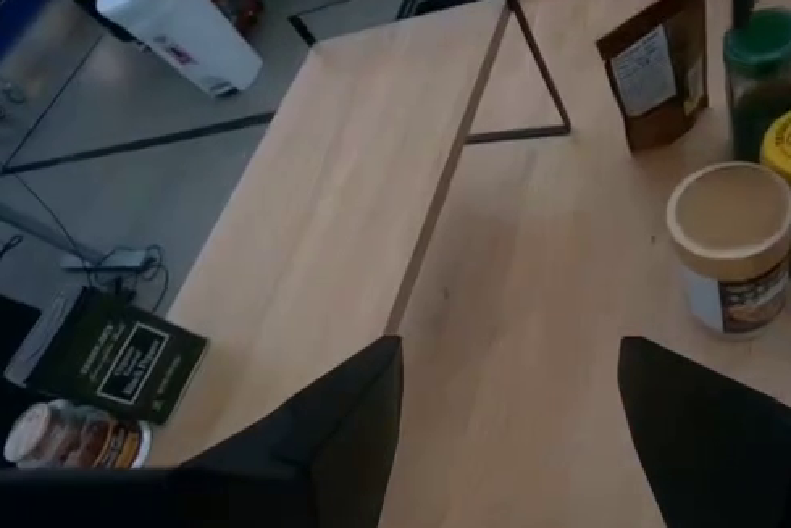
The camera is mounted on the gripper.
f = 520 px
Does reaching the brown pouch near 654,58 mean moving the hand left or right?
Right
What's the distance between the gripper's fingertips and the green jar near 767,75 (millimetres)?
289 millimeters
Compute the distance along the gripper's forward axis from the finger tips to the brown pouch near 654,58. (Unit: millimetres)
291 millimeters
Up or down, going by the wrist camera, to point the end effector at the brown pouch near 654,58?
Up
